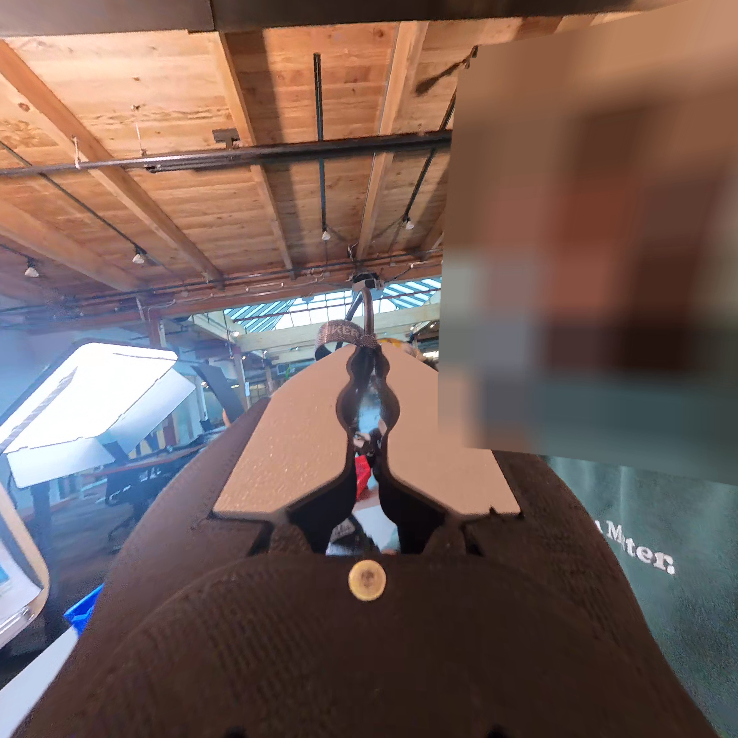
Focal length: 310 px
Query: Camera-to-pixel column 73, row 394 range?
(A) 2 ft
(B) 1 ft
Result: A
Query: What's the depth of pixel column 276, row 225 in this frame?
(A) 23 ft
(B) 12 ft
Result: B
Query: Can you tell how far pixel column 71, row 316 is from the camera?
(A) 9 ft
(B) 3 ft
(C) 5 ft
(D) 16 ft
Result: D
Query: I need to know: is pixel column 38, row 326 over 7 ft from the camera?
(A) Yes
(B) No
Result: A
